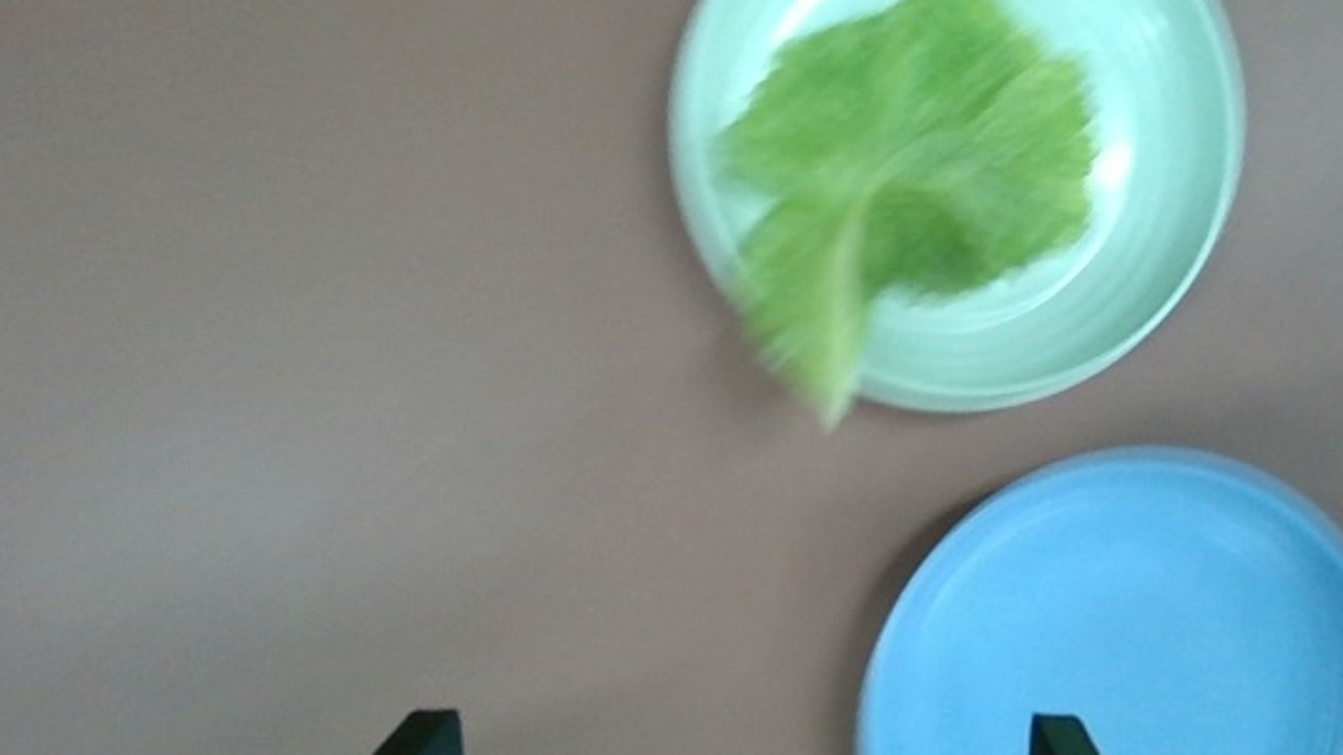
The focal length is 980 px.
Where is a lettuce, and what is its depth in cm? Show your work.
Position in the image: (912, 176)
Opposite edges: (734, 290), (1055, 49)
Span in the image = sqrt((1055 - 734)^2 + (290 - 49)^2) = 401 px
Real span: about 14.8 cm
Distance = focal length * real span / span in the image = 980 * 14.8 / 401 = 36.2 cm
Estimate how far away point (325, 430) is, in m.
0.353
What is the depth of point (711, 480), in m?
0.360
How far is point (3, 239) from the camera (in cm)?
34.7
